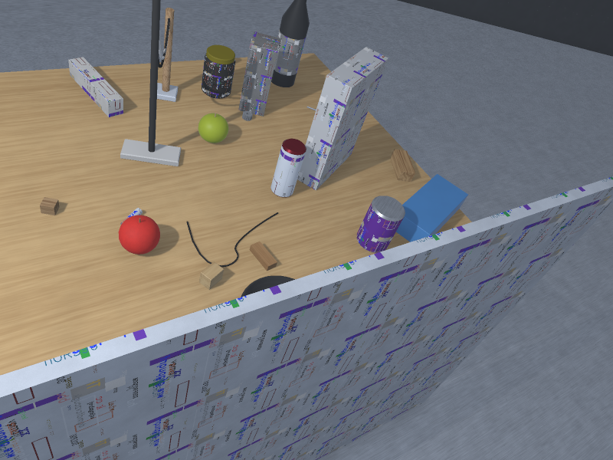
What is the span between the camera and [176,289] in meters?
0.923

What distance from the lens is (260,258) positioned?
1.004 m

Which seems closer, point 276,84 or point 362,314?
point 362,314

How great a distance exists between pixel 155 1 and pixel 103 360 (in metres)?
0.679

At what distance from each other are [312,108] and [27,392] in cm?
113.7

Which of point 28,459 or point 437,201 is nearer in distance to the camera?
point 28,459

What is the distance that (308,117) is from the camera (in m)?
1.402

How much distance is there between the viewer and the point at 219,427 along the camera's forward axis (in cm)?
76.3

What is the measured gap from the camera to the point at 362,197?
122.8 centimetres

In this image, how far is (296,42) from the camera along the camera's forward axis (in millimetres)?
1379

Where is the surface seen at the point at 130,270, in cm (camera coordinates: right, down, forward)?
(-32.2, 7.4, 92.6)

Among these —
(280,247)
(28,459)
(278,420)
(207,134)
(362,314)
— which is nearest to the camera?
(28,459)

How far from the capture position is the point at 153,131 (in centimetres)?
109.1

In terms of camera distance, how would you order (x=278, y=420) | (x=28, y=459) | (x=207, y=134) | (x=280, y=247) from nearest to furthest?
(x=28, y=459), (x=278, y=420), (x=280, y=247), (x=207, y=134)

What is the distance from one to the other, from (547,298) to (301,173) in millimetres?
1399

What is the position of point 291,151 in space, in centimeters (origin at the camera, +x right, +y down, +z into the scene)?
(-3.1, -16.5, 106.2)

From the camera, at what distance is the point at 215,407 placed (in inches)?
27.25

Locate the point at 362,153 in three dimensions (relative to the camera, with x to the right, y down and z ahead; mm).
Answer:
(148, -203, 1349)

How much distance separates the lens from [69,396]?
0.474 meters

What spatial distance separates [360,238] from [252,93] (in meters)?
0.494

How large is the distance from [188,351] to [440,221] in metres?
0.775

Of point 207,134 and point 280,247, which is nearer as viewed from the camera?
point 280,247

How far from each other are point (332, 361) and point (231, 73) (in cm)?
83.6
